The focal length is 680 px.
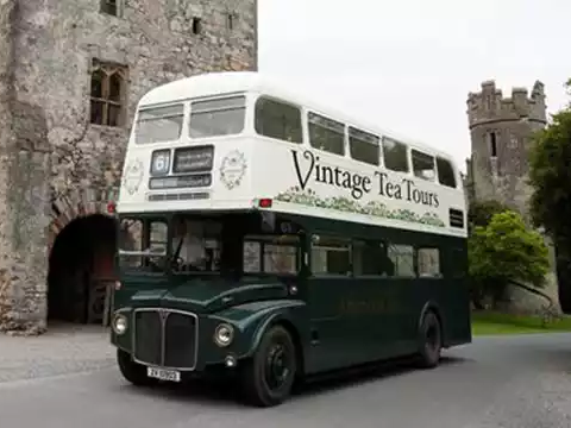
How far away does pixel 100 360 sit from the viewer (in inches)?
456

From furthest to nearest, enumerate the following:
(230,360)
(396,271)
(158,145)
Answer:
(396,271) > (158,145) > (230,360)

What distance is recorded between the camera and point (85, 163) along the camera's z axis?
16.9 m

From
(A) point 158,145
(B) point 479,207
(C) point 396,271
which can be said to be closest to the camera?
(A) point 158,145

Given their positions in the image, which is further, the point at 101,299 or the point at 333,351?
the point at 101,299

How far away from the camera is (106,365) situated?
1107 centimetres

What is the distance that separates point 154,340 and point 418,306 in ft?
18.3

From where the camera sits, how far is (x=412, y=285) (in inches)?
474

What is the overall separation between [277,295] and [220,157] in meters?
1.92

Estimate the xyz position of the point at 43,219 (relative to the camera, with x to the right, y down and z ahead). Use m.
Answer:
(-5.66, 0.13, 15.70)

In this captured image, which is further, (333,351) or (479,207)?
(479,207)

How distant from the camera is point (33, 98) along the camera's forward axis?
52.4 feet

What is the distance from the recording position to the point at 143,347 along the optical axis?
27.3 ft

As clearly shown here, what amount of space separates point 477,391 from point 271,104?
5.02 m

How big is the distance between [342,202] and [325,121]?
1.20 meters

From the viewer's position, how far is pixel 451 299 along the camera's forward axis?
13530 millimetres

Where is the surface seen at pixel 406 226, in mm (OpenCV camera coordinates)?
(2061, 214, 11816)

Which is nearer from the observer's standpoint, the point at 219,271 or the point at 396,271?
the point at 219,271

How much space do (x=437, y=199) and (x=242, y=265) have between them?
536 cm

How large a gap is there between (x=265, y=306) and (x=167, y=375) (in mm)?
1439

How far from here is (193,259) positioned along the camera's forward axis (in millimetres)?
8940

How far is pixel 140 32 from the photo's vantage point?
60.3 ft

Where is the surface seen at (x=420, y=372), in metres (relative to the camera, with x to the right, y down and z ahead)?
(2.32, 2.73, 11.90)
